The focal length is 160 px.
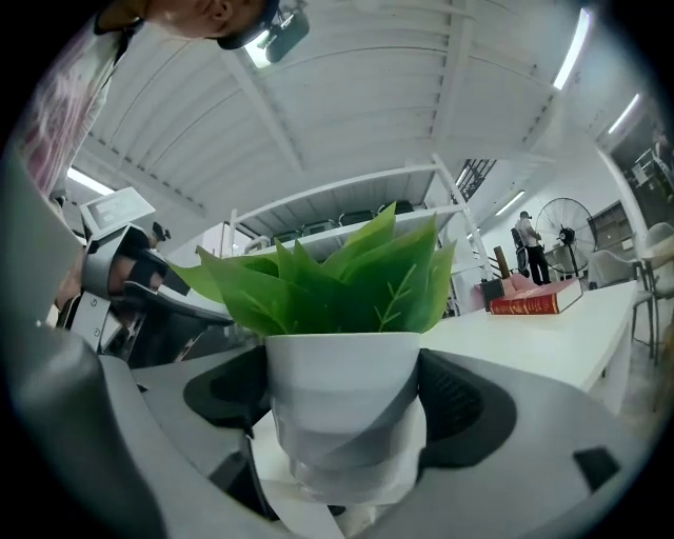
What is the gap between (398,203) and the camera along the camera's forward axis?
3.990ft

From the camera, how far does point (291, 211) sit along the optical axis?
1452 millimetres

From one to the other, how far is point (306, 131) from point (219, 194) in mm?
1741

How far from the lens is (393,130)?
1645 mm

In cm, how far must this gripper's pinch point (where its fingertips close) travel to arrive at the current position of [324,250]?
134.2

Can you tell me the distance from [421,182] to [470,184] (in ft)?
14.791

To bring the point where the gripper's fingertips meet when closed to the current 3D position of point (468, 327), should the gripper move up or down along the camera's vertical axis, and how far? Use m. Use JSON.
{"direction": "down", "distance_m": 0.133}

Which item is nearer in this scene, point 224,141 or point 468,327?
point 468,327

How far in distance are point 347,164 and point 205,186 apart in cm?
221.3

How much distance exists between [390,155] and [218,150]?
7.504 ft

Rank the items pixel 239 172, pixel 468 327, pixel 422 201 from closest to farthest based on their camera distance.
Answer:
1. pixel 468 327
2. pixel 422 201
3. pixel 239 172

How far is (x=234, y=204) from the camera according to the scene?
2412 mm

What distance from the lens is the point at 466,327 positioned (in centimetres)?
43.3

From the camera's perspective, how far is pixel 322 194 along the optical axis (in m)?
1.306

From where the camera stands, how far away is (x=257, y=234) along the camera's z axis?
1706mm

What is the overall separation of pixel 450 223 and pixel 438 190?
0.449 metres

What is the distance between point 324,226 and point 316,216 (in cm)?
41.0

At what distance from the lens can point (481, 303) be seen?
117.5 centimetres

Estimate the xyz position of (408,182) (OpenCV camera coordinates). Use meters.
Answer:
(0.611, -0.809, 1.287)

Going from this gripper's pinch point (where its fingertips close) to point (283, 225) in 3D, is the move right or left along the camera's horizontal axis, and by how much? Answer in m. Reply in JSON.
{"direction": "left", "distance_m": 0.625}

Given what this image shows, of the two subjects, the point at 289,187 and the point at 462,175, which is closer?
the point at 289,187

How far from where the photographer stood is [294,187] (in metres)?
2.412

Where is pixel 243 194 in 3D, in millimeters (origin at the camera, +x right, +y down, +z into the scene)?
(-1627, -1283, 2267)

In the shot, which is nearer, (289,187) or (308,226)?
(308,226)

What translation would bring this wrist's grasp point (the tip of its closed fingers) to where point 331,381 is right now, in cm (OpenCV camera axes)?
(0.3, -1.0, -5.2)

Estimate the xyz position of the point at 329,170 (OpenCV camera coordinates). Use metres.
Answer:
(-0.179, -1.487, 2.111)

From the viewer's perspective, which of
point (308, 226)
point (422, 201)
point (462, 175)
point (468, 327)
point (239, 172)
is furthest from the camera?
point (462, 175)
